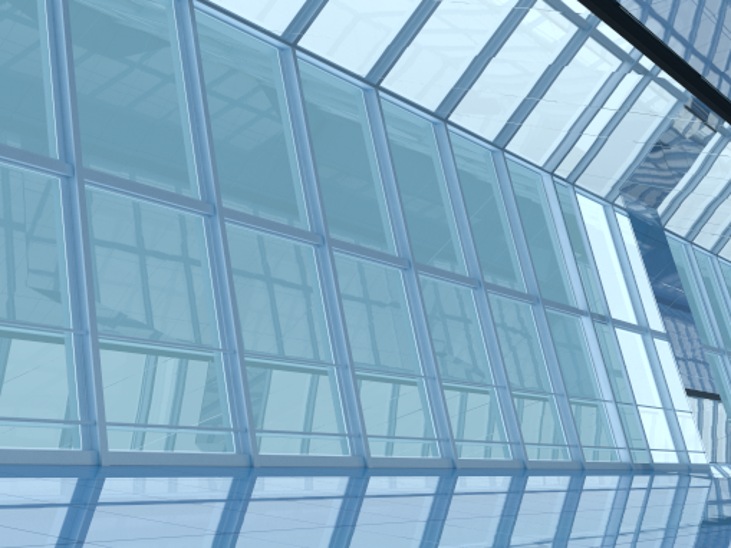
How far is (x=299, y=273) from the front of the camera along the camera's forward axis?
40849 mm

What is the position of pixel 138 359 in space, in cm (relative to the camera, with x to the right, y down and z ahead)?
(-803, 294, 4447)

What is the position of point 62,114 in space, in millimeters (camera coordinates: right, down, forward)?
(-2577, -1318, 10223)

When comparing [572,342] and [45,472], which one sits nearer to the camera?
[45,472]

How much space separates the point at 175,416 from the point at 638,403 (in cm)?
2505

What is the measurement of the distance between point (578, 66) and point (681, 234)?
15.7m

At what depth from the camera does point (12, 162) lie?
953 cm

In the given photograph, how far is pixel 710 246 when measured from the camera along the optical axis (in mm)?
27501

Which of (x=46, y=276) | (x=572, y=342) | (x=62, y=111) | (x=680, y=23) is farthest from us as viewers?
(x=46, y=276)

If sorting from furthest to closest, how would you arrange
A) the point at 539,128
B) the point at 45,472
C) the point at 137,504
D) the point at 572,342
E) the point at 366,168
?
1. the point at 366,168
2. the point at 572,342
3. the point at 539,128
4. the point at 45,472
5. the point at 137,504

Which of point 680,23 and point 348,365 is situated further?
point 348,365

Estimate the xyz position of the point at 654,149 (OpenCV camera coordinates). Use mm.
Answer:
(3577, -1565, 15613)

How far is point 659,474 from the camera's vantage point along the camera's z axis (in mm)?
19107

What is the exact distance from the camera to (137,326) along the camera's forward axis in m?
44.8

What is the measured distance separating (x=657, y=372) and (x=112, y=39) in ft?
111

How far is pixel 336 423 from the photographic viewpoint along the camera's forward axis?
127 ft

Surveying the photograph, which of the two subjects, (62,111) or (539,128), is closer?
(62,111)

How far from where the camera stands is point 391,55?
13150mm

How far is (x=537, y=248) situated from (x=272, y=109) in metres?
10.8

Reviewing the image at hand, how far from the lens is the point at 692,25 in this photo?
9648 mm

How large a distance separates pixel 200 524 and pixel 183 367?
122 feet

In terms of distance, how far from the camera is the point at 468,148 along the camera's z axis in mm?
41550

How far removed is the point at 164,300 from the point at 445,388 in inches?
470
